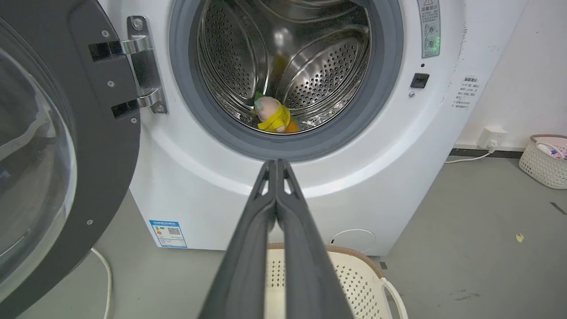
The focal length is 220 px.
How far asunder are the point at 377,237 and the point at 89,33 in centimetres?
63.3

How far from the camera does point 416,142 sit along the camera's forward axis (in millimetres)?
365

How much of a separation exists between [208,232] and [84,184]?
11.85 inches

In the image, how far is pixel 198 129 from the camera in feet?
1.265

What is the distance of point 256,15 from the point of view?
598 millimetres

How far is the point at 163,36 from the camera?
0.990 ft

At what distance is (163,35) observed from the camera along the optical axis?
302mm

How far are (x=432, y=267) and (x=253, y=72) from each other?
775 mm

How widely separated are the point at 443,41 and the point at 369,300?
0.476m

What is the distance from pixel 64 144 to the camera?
206 millimetres

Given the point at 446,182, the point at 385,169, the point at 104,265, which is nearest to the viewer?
the point at 385,169

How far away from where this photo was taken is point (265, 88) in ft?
2.322

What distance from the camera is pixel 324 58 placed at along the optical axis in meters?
0.671

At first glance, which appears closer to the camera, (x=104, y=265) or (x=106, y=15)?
(x=106, y=15)

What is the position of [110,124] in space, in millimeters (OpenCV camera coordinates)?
(-224, -40, 280)

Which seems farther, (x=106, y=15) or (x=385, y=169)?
(x=385, y=169)

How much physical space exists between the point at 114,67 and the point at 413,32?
15.67 inches

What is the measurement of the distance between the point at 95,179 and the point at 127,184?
0.052 meters

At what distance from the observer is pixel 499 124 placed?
943mm

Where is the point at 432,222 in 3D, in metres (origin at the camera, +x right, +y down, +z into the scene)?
(0.508, 0.227, 0.707)

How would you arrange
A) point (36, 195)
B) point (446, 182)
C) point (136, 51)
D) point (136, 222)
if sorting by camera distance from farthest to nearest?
point (446, 182), point (136, 222), point (136, 51), point (36, 195)

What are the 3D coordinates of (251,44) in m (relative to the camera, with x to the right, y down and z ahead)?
(-0.085, -0.331, 0.643)

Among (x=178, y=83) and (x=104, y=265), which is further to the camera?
(x=104, y=265)
